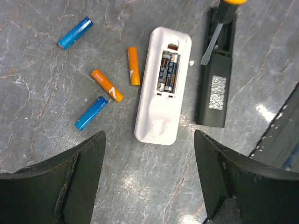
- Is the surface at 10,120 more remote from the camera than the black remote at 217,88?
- no
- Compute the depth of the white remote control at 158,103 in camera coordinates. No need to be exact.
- Approximately 8 inches.
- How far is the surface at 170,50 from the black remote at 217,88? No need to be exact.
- That's roughly 3 inches.
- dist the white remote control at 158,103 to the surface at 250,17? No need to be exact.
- Roughly 7 inches.
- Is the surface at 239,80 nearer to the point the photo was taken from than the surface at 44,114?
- no
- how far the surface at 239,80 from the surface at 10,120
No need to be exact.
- The distance is about 11 inches.
